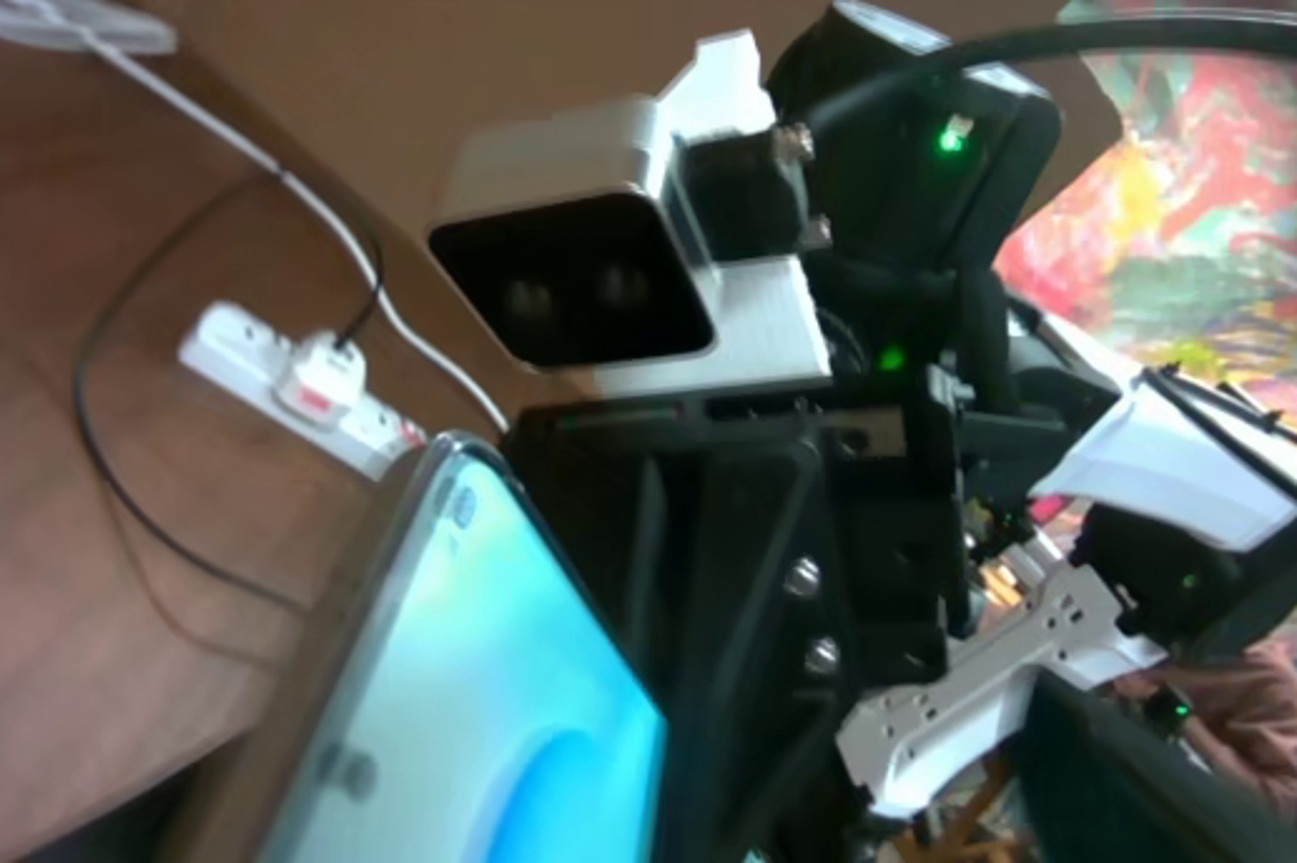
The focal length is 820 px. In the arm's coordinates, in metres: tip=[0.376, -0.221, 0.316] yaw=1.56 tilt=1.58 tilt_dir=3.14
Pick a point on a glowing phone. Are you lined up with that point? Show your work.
Glowing phone: at (475, 688)
Spot straight below the gripper: (580, 790)
Offset right in the image ≈ -0.023 m
Offset up in the image ≈ -0.007 m (measured in the arm's xy plane; from this camera angle, the point appears above the landing spot)
Image right, in the arm's axes = (cos(yaw), sin(yaw)) = (cos(1.56), sin(1.56)) = (0.011, 1.000)
Image up, in the arm's axes = (-sin(yaw), cos(yaw)) = (-1.000, 0.011)
Move = offset right · image right + offset up · image up = -0.023 · (0.011, 1.000) + (-0.007) · (-1.000, 0.011) = (0.007, -0.023) m
New position = tip + move = (0.376, -0.221) + (0.007, -0.023) = (0.383, -0.244) m
Distance to move = √(0.007² + (-0.023)²) = 0.024 m
Lined up (within 0.02 m)? 0.024 ≥ 0.02, so no
